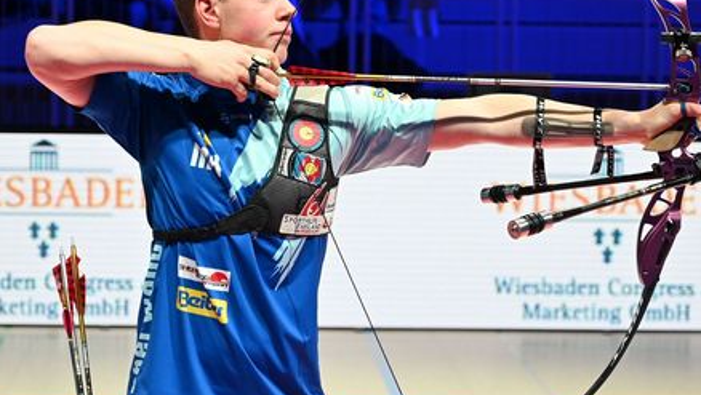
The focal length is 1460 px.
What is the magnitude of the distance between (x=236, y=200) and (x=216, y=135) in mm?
113

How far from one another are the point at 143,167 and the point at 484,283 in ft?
18.3

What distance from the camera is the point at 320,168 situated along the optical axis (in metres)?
2.27

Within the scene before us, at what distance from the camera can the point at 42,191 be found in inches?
301

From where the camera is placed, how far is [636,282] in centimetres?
776

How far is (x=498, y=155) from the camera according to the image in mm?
7627

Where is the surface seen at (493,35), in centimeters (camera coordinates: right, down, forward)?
(89, -100, 904)

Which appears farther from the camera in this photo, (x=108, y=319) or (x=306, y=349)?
(x=108, y=319)

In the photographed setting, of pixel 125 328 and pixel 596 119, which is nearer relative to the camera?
pixel 596 119

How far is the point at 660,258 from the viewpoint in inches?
99.2

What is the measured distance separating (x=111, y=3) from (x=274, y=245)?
22.1ft

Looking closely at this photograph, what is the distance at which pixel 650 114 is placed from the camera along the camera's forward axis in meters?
2.26

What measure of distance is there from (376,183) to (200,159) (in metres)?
5.43

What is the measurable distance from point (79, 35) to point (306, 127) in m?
0.37

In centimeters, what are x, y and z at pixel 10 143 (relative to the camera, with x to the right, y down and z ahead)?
(-177, -28, 762)

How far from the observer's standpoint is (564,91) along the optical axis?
9.04 m

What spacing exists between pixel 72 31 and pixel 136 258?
5496mm

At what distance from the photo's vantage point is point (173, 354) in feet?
7.26

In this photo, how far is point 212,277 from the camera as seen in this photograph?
86.1 inches

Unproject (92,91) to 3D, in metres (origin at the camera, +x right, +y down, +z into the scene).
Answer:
(-0.41, -0.17, 2.30)

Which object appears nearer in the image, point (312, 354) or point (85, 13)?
point (312, 354)
